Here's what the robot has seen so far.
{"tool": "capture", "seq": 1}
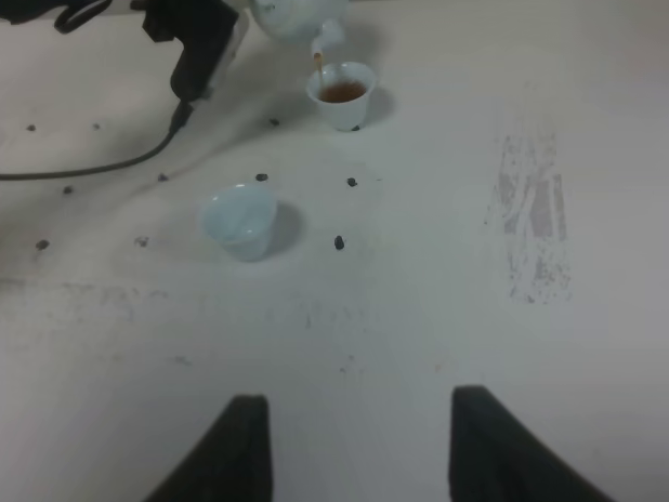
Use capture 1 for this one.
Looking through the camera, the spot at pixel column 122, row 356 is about 44.9 centimeters away.
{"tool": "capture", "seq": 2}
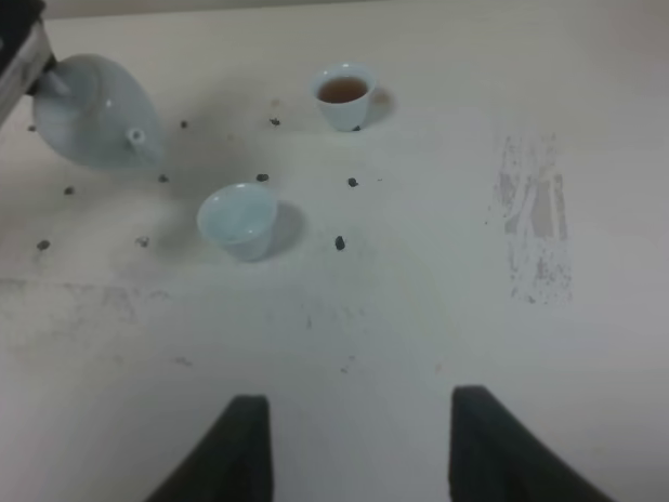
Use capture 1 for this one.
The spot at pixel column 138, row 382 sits 43.3 centimeters from the camera.
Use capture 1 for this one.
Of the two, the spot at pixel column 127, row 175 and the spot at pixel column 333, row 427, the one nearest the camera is the spot at pixel column 333, row 427.
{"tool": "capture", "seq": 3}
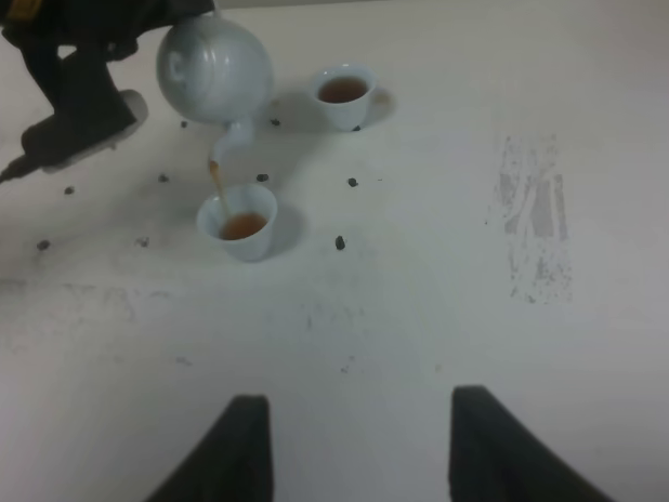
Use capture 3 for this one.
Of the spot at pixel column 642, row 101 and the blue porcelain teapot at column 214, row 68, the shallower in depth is the blue porcelain teapot at column 214, row 68.
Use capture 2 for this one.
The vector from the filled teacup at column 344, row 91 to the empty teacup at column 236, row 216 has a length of 16.0 centimeters.
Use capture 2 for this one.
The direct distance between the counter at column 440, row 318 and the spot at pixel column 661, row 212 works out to 17.9 centimeters.
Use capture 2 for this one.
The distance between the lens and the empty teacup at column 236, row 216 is 48.9 centimeters.
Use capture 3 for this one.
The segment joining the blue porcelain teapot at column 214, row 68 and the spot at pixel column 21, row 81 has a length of 39.7 centimeters.
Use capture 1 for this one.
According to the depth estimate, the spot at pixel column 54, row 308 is 48.7 centimeters from the camera.
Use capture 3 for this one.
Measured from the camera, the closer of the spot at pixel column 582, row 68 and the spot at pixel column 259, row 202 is the spot at pixel column 259, row 202.
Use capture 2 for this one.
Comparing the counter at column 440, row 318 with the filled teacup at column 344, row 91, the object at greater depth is the filled teacup.
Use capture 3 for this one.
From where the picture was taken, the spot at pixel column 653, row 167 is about 49.5 centimeters away.
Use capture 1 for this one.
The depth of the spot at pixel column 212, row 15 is 46.0 centimeters.
